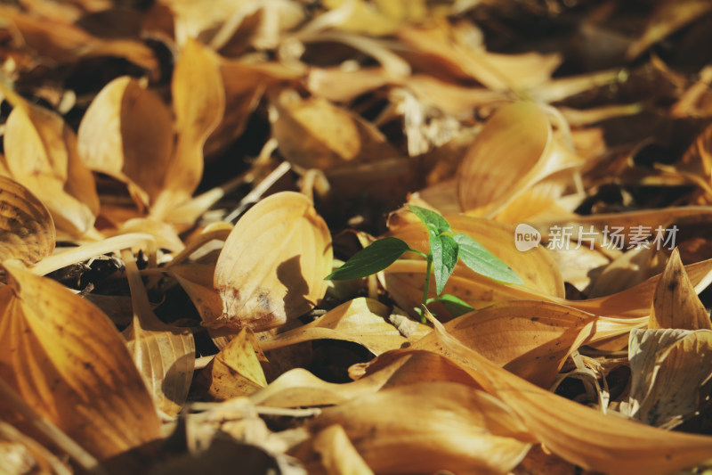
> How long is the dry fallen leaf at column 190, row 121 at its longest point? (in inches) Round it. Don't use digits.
Three inches
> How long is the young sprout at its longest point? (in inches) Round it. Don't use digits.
Three inches
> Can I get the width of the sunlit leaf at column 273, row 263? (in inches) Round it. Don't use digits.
Two inches
